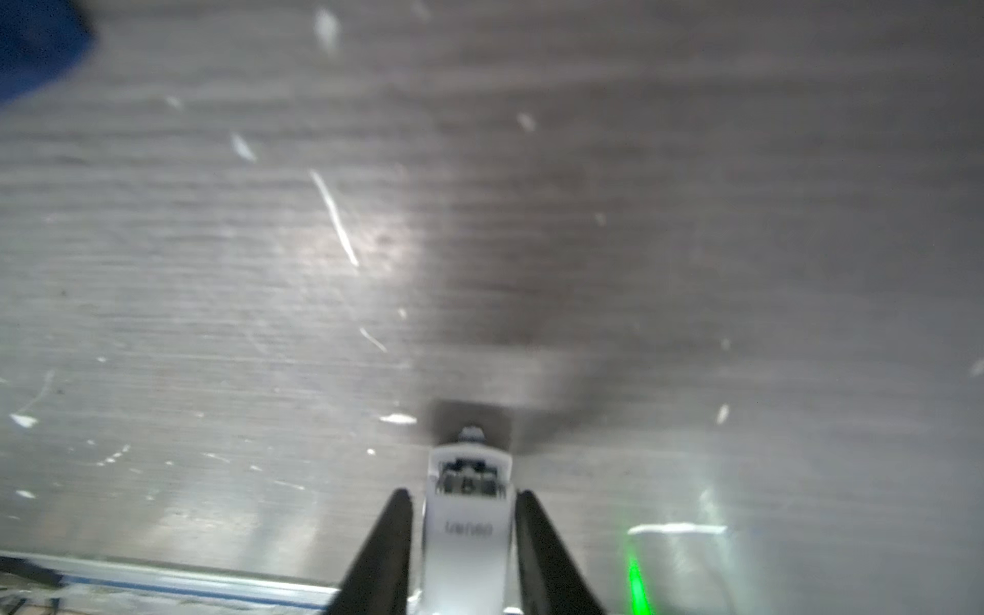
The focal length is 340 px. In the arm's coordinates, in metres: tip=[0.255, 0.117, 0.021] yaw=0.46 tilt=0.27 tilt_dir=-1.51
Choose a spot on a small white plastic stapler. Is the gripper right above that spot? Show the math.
Small white plastic stapler: pixel (468, 527)
Spot straight below the gripper: (476, 506)
Error right in the image: about -0.001 m
Error up in the image: about 0.008 m, after correcting for the viewing angle (in raw pixels, the point is below the landing spot)
Image right, in the arm's axes = (cos(yaw), sin(yaw)) = (cos(0.46), sin(0.46)) = (0.896, 0.444)
Image up, in the arm's axes = (-sin(yaw), cos(yaw)) = (-0.444, 0.896)
Move = error right * image right + error up * image up = -0.001 * (0.896, 0.444) + 0.008 * (-0.444, 0.896) = (-0.004, 0.007) m
Goal = tip + move = (0.255, 0.117) + (-0.004, 0.007) = (0.251, 0.124) m
Length of the move = sqrt((-0.004)^2 + 0.007^2) = 0.008 m
Lined up (within 0.02 m)? 0.008 < 0.02, so yes
